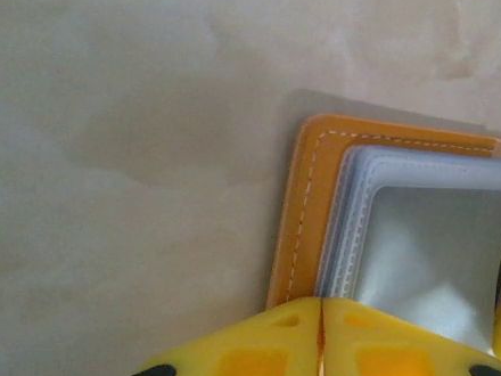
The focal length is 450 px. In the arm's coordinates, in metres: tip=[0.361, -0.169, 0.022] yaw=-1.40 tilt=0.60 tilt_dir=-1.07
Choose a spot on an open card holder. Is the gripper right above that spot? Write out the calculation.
Open card holder: at (306, 203)
Going straight down, the gripper lands at: (302, 300)
Offset right in the image ≈ -0.002 m
Offset up in the image ≈ 0.026 m
Image right, in the arm's axes = (cos(yaw), sin(yaw)) = (cos(-1.40), sin(-1.40)) = (0.170, -0.985)
Image up, in the arm's axes = (-sin(yaw), cos(yaw)) = (0.985, 0.170)
Move = offset right × image right + offset up × image up = -0.002 × (0.170, -0.985) + 0.026 × (0.985, 0.170) = (0.025, 0.006) m
Target = tip + move = (0.361, -0.169) + (0.025, 0.006) = (0.386, -0.163) m
Length of the move = √(0.025² + 0.006²) = 0.026 m
Lined up (within 0.02 m)? 0.026 ≥ 0.02, so no
